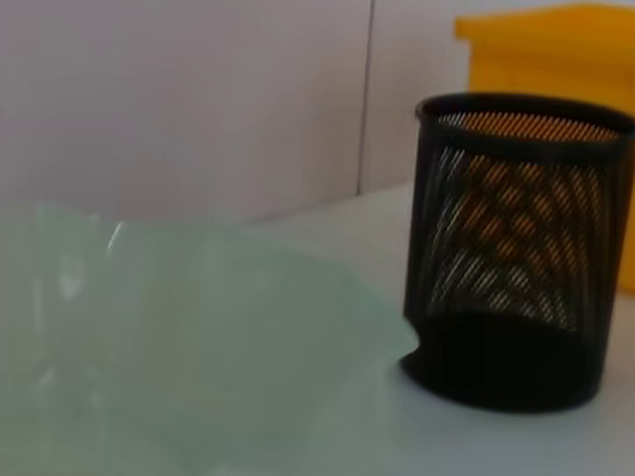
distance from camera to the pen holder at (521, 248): 36.0 centimetres
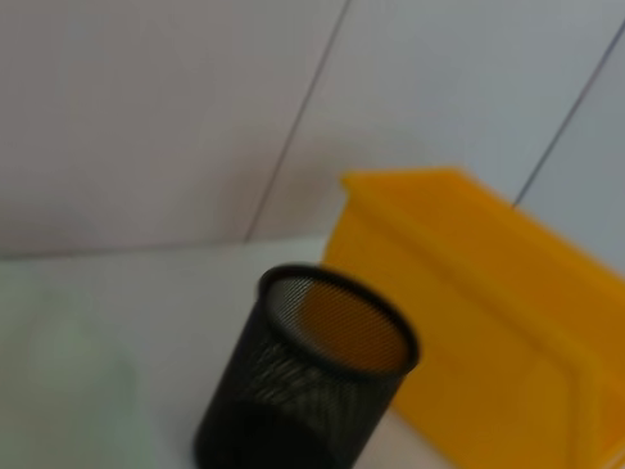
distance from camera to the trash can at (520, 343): 47.4 centimetres
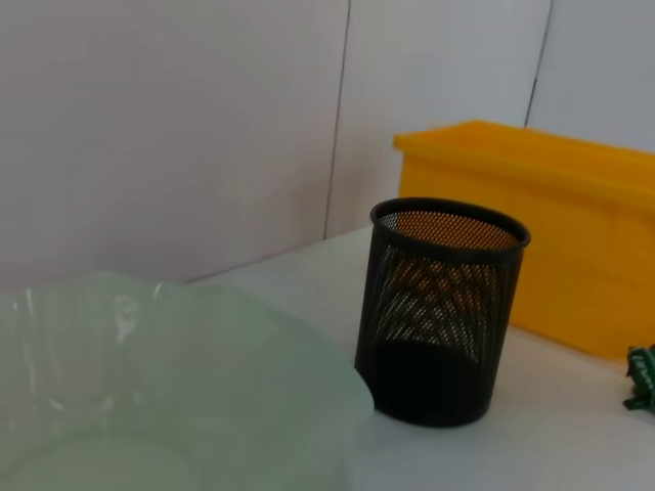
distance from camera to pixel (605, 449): 33.0 centimetres
